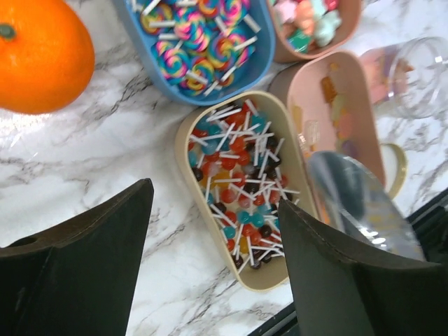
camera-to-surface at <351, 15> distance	26 cm.
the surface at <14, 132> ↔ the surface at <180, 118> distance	12 cm.
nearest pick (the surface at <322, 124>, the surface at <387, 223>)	The surface at <387, 223>.
